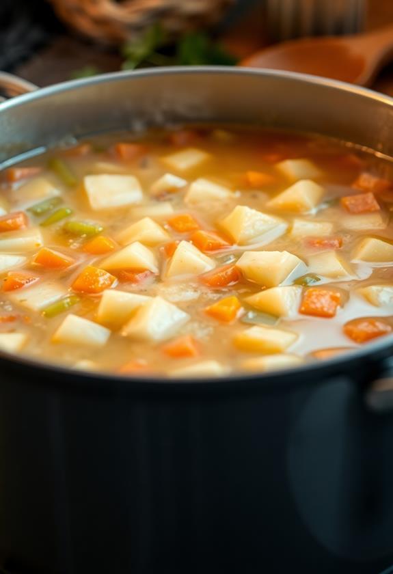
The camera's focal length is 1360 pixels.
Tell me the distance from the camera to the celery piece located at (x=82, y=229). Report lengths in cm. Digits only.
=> 57.5
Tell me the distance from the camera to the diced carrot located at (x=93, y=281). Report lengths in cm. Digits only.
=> 53.2
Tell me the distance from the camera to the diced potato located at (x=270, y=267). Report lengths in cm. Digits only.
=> 53.5
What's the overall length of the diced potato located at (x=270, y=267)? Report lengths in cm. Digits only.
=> 2.8
